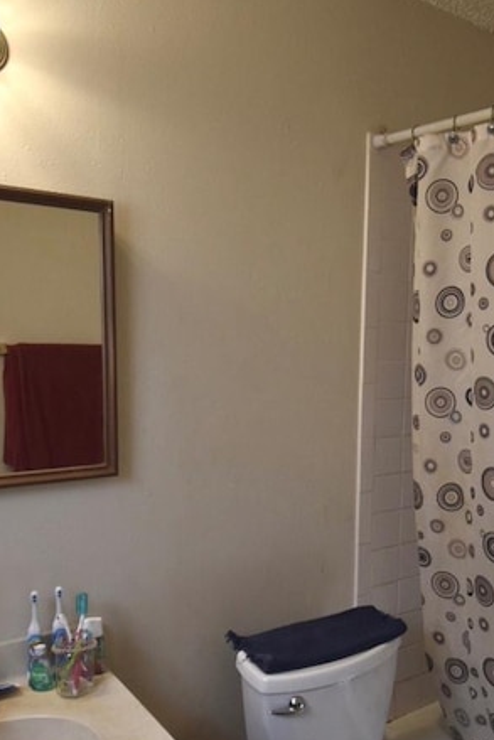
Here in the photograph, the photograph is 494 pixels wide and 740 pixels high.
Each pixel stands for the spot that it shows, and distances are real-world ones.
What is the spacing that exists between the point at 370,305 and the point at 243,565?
78cm

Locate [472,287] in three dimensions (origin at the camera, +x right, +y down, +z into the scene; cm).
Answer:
(58, -20, 172)

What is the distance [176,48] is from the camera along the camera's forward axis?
5.39 ft

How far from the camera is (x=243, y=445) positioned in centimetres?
175

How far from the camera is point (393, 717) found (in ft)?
6.57

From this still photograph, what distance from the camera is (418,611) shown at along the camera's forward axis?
2.05m

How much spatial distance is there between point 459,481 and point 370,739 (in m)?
0.68

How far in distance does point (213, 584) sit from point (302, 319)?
0.71 m

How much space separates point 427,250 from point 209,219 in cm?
56

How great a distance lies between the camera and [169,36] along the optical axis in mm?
1636

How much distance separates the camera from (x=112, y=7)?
5.15 feet

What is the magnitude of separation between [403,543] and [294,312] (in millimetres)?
771

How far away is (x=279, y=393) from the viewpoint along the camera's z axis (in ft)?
5.90

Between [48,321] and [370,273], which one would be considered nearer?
[48,321]

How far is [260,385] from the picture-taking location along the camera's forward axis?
5.80ft

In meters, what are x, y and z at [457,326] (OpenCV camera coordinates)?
(0.55, -0.11, 1.75)

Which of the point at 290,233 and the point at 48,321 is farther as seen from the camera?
the point at 290,233

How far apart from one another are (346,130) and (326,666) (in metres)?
1.36

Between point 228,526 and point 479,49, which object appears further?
point 479,49

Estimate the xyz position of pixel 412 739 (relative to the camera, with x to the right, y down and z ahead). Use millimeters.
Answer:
(479, 1069, 1894)

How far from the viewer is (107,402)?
61.1 inches

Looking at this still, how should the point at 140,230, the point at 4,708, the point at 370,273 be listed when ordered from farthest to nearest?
1. the point at 370,273
2. the point at 140,230
3. the point at 4,708

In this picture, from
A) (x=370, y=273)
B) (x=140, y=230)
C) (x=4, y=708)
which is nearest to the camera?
(x=4, y=708)
